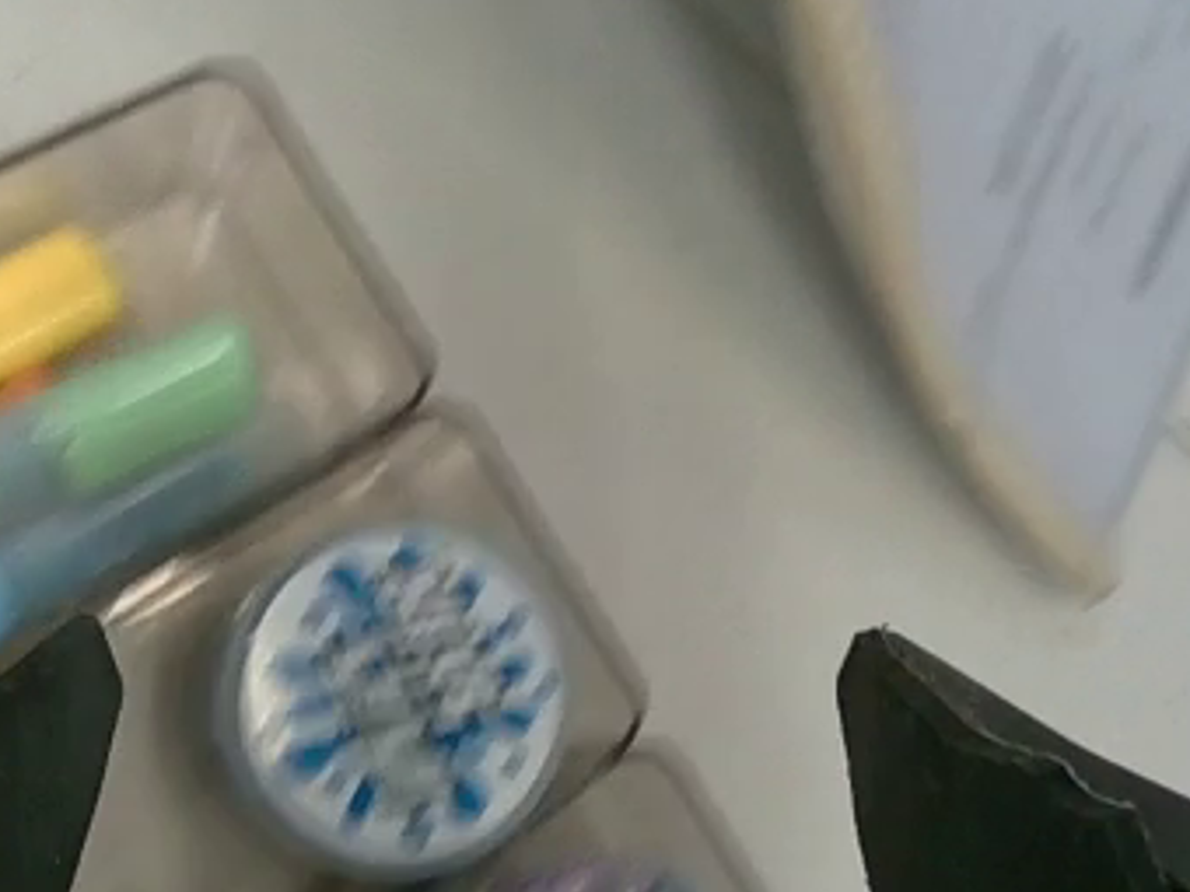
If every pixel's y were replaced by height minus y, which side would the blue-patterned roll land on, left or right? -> Left
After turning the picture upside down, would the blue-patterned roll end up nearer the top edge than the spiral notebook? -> Yes
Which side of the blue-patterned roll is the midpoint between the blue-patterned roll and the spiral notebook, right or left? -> Right
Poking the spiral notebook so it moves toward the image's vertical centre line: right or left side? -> Right
